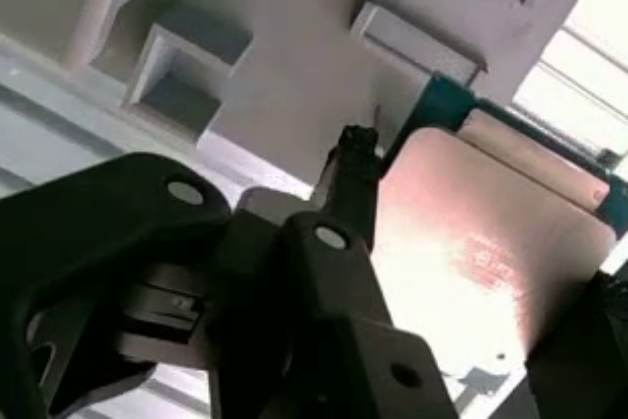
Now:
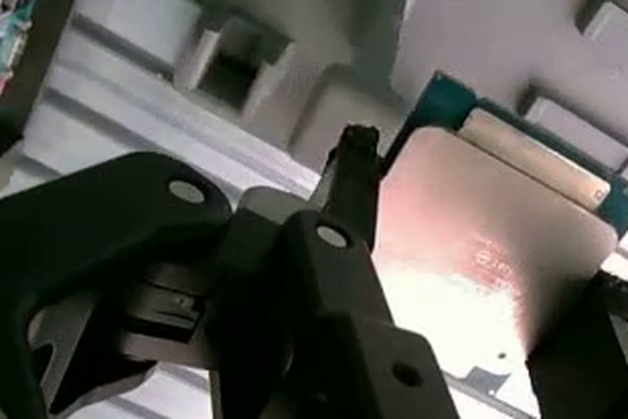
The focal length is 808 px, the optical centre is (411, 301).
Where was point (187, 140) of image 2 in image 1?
[0, 62]
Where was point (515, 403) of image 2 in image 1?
hidden
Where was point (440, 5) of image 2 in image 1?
out of view
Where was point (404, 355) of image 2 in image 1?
on the gripper
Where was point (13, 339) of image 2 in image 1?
on the gripper
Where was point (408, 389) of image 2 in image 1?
on the gripper
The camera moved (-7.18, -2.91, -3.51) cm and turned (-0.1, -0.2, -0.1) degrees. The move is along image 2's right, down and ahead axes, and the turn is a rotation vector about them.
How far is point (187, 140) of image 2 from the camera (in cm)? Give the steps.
Same point in image 1: (0, 62)
Lens distortion: small
Corrected for the turn = (0, 62) rotated by (0.1, 0.2, 0.1) degrees = (4, 60)
Shift in x = 4 - 187 = -183 px
Pixels from centre = 4 - 411 = -407 px
Depth = (focal length * move right - pixels from centre * move ahead) / shift = (808 * (-7.18) - (-407) * (-3.51)) / (-183) = (-5801.44 - 1428.57) / (-183) = -7230.01 / (-183) = 39.5 cm
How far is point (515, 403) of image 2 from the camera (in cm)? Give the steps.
Same point in image 1: hidden, so can't triangulate
Estimated depth ≈ 47.1 cm
